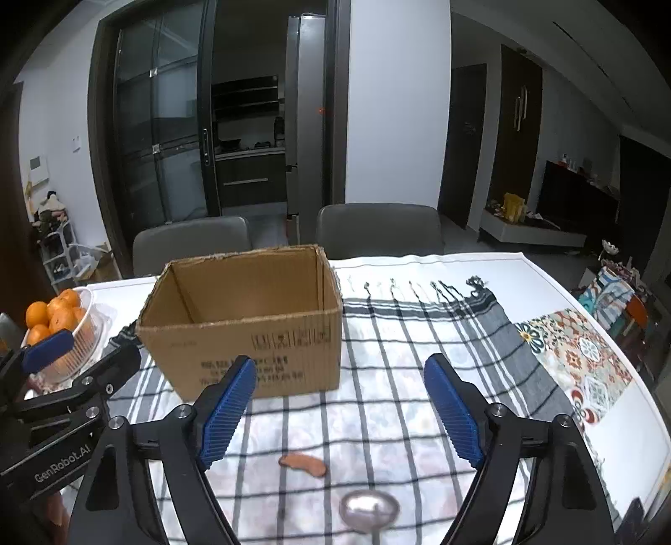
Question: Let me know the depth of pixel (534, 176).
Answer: 215.8 centimetres.

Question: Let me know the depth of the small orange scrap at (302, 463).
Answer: 24.3 centimetres.

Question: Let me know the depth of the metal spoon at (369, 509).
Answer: 18.8 centimetres.

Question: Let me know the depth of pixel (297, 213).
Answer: 162.3 centimetres.

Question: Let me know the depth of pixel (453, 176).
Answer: 277.8 centimetres.

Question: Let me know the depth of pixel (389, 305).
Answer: 49.9 centimetres.

